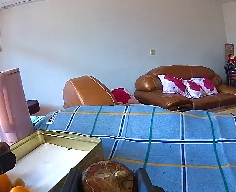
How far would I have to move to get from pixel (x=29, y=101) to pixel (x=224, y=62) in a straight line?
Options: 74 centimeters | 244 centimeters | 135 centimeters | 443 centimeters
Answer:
443 centimeters
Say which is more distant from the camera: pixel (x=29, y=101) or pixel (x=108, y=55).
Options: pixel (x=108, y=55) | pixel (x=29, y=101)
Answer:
pixel (x=108, y=55)
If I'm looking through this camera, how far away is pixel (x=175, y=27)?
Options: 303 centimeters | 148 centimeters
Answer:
303 centimeters
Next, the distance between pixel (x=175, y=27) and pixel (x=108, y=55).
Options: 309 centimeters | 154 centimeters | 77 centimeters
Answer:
154 centimeters
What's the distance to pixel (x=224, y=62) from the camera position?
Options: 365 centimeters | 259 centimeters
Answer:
365 centimeters
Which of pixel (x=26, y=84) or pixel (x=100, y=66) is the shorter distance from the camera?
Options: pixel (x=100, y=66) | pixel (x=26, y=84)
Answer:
pixel (x=26, y=84)
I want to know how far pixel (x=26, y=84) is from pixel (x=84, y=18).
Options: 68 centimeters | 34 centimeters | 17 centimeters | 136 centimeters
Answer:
136 centimeters
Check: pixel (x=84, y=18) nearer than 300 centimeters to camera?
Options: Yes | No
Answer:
Yes
